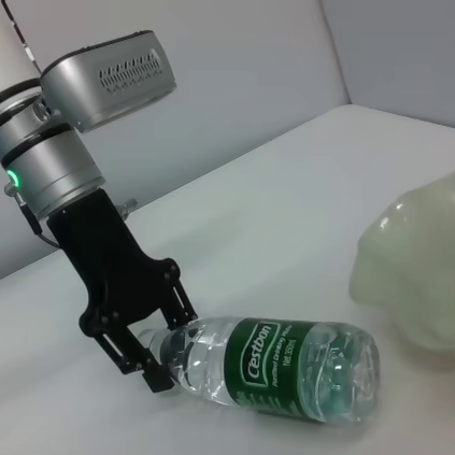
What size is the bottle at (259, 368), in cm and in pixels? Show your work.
Physical size ≈ 15.1 cm
Opposite edges: (161, 364), (379, 375)
Size in pixels = √((379 - 161)² + (375 - 364)²) = 218 px
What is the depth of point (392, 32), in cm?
72.0
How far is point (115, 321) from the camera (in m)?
0.443
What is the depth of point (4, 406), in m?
0.566
